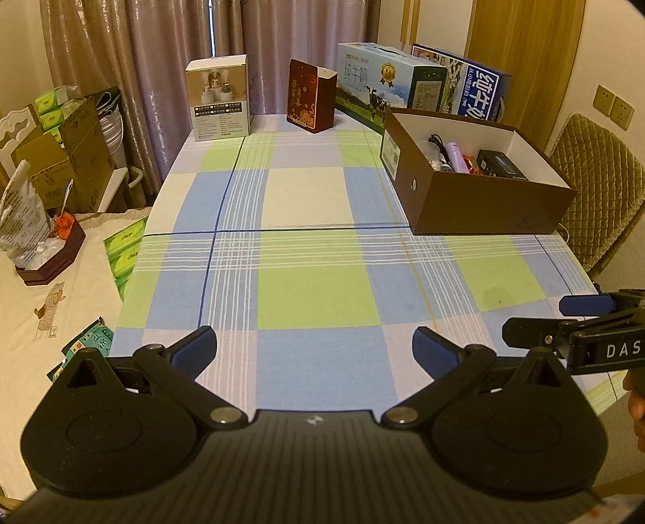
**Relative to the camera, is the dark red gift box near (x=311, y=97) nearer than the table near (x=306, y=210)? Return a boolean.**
false

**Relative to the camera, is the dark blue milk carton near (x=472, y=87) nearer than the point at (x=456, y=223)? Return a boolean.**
false

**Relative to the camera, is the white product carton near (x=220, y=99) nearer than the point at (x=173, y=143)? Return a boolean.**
true

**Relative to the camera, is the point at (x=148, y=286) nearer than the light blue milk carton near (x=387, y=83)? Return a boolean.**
true

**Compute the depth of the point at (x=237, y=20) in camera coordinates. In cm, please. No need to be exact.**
approximately 107 centimetres

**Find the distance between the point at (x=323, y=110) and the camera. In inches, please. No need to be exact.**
approximately 26 inches

